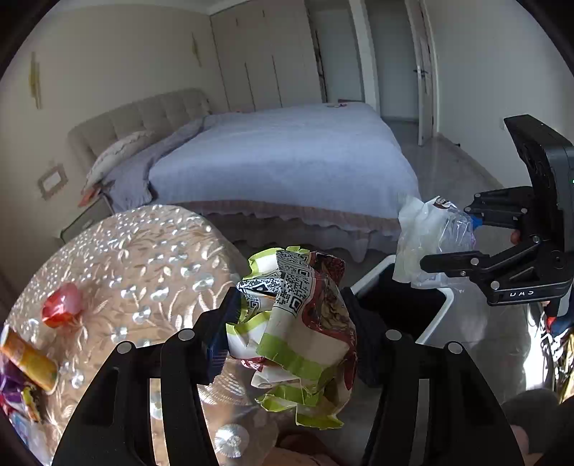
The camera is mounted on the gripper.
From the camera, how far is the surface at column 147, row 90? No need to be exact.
~158 centimetres
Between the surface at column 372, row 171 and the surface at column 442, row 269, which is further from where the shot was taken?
the surface at column 372, row 171
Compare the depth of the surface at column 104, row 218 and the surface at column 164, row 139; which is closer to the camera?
the surface at column 104, row 218
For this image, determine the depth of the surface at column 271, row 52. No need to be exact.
~234 centimetres
